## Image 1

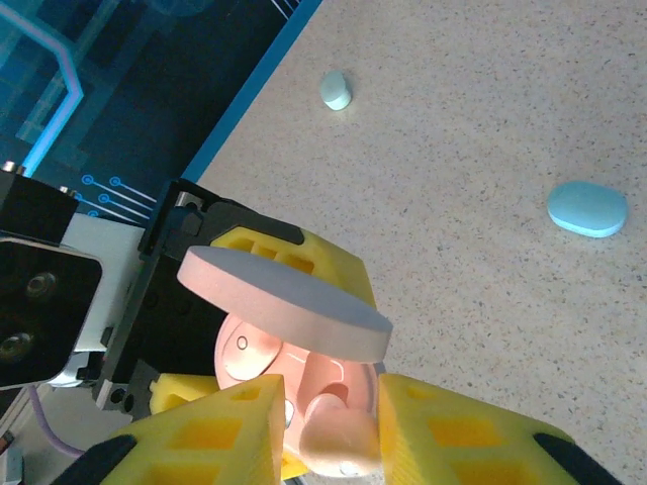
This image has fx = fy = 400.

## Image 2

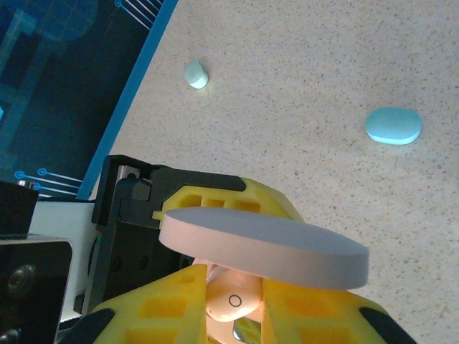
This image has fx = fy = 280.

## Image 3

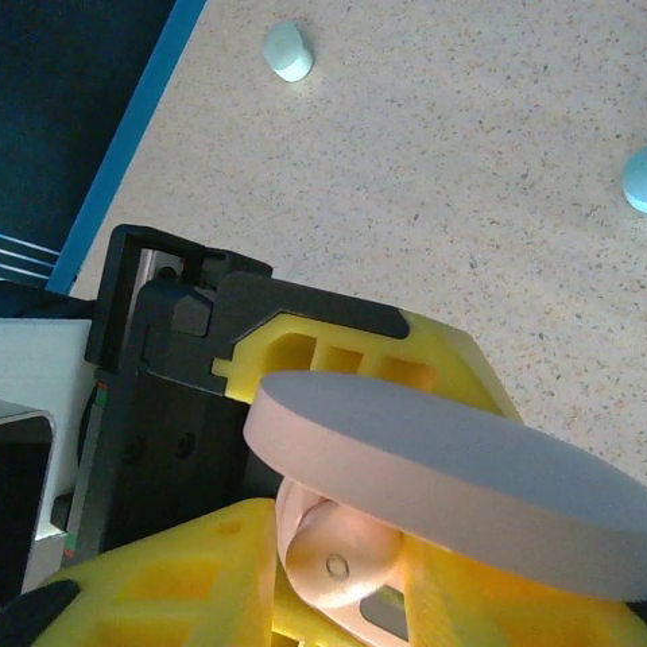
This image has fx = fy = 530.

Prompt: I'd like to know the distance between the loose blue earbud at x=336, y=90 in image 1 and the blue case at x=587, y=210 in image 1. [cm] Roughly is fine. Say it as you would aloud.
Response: thirty-six centimetres

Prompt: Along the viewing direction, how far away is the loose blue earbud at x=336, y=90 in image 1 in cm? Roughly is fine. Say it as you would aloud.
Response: fifty-five centimetres

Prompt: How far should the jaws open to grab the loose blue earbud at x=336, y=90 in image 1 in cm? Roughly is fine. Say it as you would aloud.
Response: four centimetres

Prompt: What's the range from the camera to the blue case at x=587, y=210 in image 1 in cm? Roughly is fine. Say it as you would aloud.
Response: thirty-three centimetres

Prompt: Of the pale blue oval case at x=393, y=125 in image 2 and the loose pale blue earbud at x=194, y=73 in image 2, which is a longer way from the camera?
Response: the loose pale blue earbud

